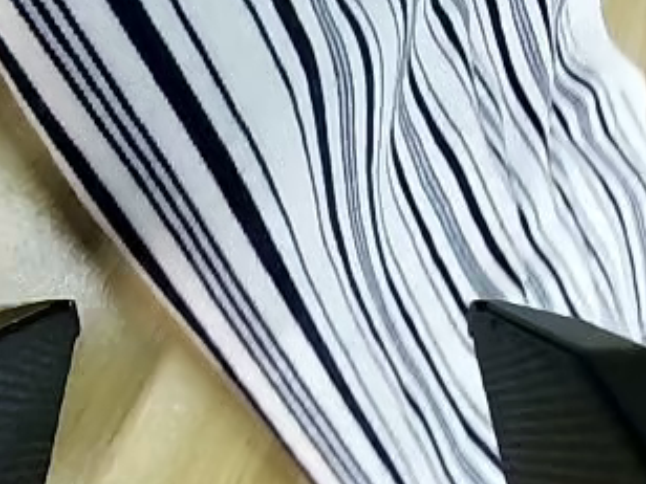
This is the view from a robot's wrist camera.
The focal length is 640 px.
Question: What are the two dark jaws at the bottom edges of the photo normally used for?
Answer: Gripping and holding objects

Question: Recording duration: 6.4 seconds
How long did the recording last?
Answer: The recording lasted 6.4 seconds.

Question: camera-to-spot at pixel (506,114) minus camera-to-spot at pixel (95,86)?
Answer: approx. 11 centimeters

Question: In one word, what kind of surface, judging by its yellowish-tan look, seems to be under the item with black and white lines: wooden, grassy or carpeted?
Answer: Wooden

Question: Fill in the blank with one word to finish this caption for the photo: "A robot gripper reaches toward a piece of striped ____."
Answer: Fabric

